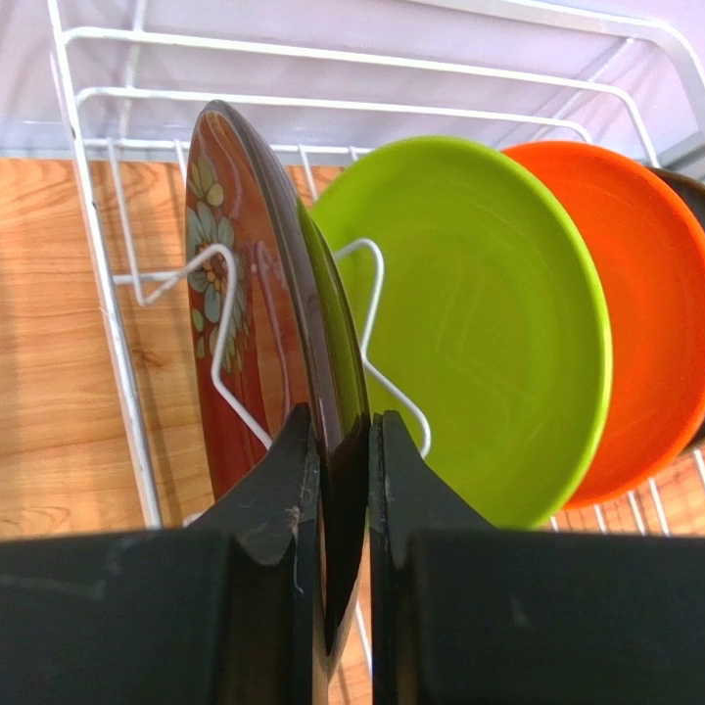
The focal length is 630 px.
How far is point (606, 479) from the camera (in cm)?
23.8
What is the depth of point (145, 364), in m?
0.257
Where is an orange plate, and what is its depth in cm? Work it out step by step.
Location: (644, 236)
Edges: (602, 148), (658, 470)
Apparent size = √((658 − 602)² + (470 − 148)²) = 327 px
True size ≈ 12.1 cm
Depth = focal length × true size ÷ apparent size = 630 × 12.1 ÷ 327 = 23.3 cm
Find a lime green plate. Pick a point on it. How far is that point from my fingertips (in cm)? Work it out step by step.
Where the fingertips would meet: at (348, 423), depth ≈ 14.9 cm
Lime green plate: at (492, 334), depth ≈ 20.3 cm
Forward = object depth − fingertip depth = 20.3 − 14.9 = 5.4 cm
Right of the fingertips ≈ 4.6 cm
Down from the fingertips ≈ -2.2 cm
Straight-line distance = √(forward² + right² + down²) = √(5.4² + 4.6² + (-2.2)²) = 7.4 cm
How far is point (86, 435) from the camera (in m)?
0.241
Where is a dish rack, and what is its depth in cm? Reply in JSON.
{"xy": [109, 140], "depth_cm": 26.4}
